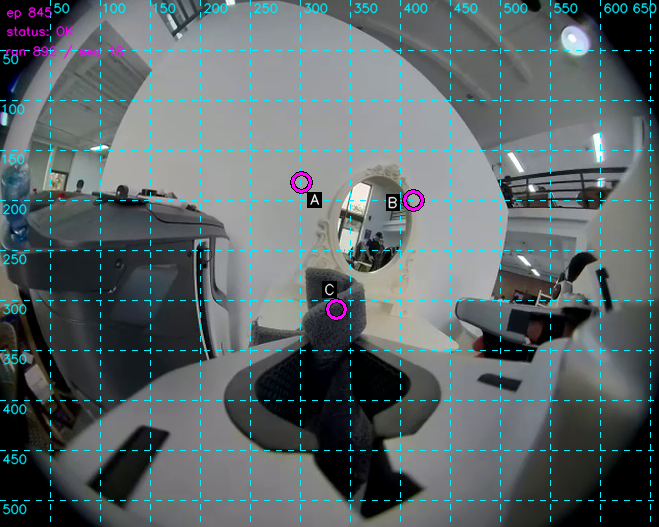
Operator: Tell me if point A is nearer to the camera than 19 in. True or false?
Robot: False
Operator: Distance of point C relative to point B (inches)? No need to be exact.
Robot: 40 in
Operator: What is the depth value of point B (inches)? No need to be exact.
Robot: 34 in
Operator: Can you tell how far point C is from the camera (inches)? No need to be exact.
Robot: 3 in
